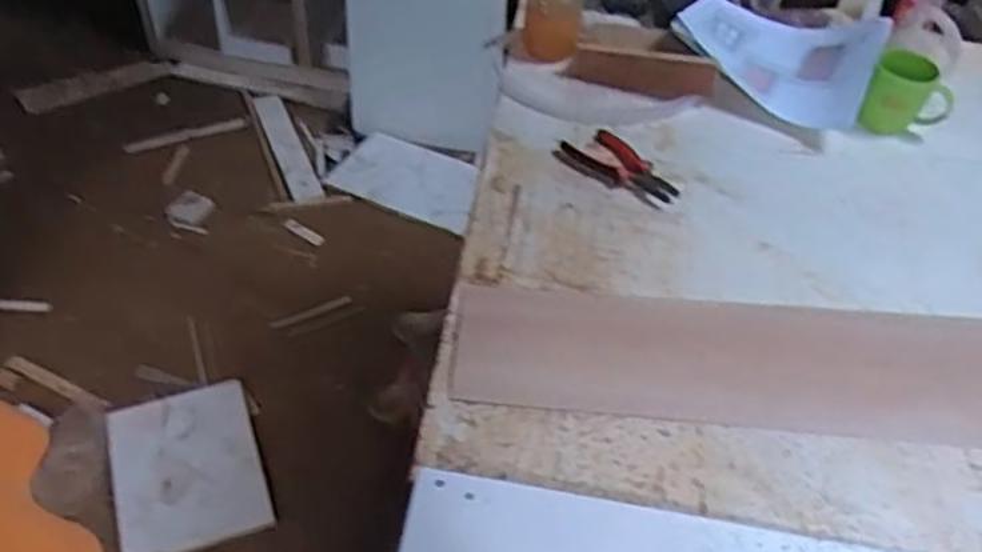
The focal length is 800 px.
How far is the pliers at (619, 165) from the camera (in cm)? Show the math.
Opposite edges: (563, 140), (669, 203)
True size across the line of sight ~ 15.7 cm
Size in pixels = sqrt((669 - 563)**2 + (203 - 140)**2) = 123 px
Depth = focal length * true size / size in pixels = 800 * 15.7 / 123 = 102.1 cm
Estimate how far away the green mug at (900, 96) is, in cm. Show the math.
Opposite edges: (862, 102), (954, 102)
True size across the line of sight ~ 12.6 cm
Size in pixels = 954 - 862 = 92 px
Depth = focal length * true size / size in pixels = 800 * 12.6 / 92 = 109.6 cm
